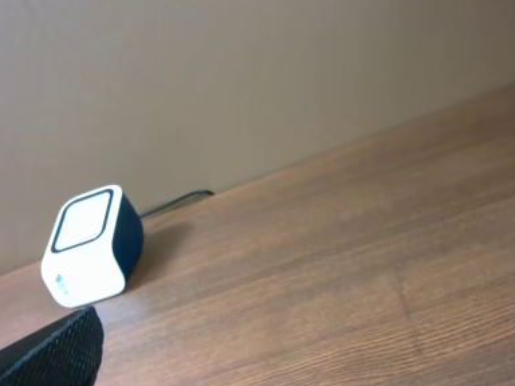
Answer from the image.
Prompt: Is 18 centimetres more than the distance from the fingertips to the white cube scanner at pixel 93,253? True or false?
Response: False.

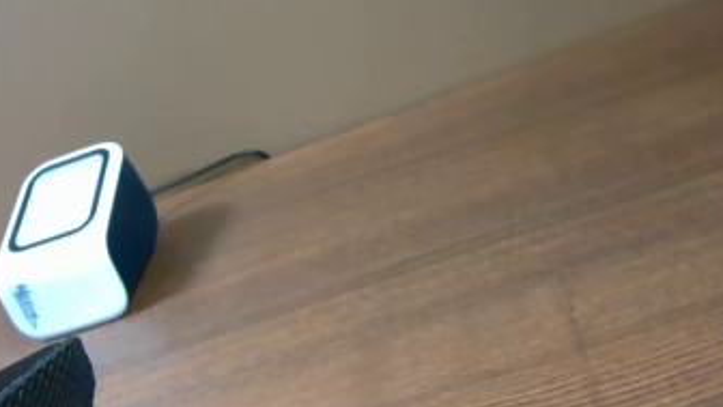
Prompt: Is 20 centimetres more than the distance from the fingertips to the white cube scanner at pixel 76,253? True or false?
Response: False.

